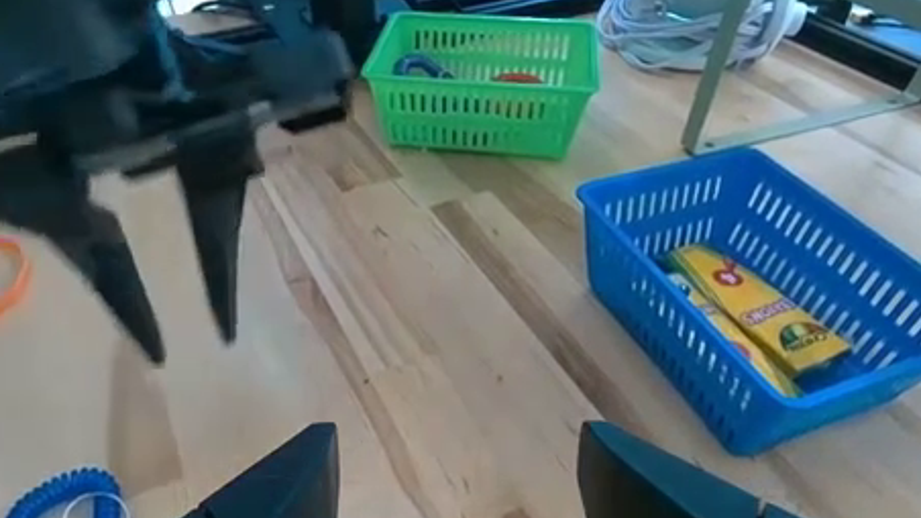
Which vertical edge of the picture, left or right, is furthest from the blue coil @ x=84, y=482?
right
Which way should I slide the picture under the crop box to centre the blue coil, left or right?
right
